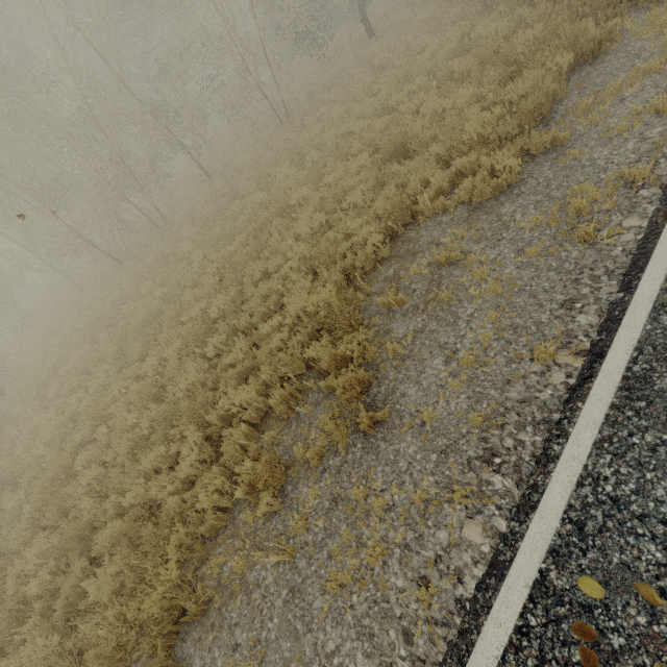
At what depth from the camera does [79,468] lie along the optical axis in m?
7.52

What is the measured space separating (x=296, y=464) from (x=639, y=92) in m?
7.68

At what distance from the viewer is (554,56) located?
6102 mm

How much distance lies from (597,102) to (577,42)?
169 centimetres

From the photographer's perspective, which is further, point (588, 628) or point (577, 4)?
point (577, 4)

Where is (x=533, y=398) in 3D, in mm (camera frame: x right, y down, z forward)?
(2062, 673, 3445)

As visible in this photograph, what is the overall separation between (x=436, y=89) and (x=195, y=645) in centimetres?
1246

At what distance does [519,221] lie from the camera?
16.3 ft

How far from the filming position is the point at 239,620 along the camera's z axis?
3762 mm

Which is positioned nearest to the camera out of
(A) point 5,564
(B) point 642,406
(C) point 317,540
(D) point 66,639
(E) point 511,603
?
(E) point 511,603

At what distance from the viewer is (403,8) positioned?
17.7m

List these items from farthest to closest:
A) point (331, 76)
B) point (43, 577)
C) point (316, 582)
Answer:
point (331, 76)
point (43, 577)
point (316, 582)

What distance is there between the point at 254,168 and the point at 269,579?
14.7m

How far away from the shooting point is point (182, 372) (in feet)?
22.9

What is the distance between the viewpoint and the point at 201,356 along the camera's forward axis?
7.88 meters

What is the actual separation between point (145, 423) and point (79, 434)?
3.37 meters

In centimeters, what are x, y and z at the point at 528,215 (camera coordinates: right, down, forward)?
(290, -175, 494)

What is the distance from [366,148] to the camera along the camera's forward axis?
9289mm

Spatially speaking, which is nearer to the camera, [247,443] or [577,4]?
[247,443]

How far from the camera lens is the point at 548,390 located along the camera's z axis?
11.2 ft

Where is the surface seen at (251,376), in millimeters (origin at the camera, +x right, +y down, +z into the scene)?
(-1460, 772, 5953)

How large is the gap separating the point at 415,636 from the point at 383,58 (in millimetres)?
16521

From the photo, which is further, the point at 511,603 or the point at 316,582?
the point at 316,582
